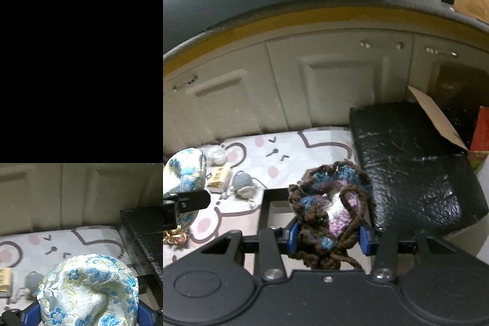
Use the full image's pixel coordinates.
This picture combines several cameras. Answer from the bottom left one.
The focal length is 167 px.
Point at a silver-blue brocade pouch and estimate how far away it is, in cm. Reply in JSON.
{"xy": [89, 301], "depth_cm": 11.9}
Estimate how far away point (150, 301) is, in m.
0.390
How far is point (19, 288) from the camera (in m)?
0.386
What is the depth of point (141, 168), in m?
0.387
